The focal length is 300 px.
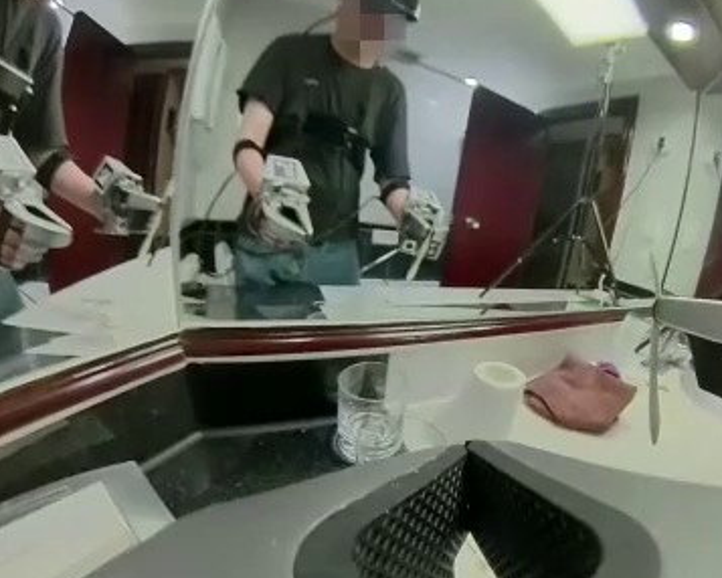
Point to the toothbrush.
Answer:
(654, 378)

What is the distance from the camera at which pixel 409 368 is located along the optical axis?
40.2cm

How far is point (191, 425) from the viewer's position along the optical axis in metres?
0.34

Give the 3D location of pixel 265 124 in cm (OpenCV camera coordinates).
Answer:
(-25.7, -40.8, 74.6)

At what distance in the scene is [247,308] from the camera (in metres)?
0.76

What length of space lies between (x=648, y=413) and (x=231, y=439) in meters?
0.64

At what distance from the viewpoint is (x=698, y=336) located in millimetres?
139

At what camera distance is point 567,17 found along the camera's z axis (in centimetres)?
63.8

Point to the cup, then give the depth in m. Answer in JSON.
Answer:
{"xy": [363, 409], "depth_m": 0.306}

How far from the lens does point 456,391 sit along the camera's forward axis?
43.7cm

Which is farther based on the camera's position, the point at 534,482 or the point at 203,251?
the point at 203,251

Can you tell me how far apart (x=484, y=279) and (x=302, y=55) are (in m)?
1.68

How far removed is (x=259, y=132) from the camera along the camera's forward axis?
0.74 metres

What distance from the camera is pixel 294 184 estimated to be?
618mm

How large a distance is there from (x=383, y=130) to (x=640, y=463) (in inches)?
38.14

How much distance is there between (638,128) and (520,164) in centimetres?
79.9

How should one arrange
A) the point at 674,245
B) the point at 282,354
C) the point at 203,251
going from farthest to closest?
1. the point at 203,251
2. the point at 674,245
3. the point at 282,354

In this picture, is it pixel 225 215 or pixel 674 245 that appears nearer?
pixel 674 245

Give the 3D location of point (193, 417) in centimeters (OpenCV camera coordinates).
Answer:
(-19.8, 14.2, 33.8)
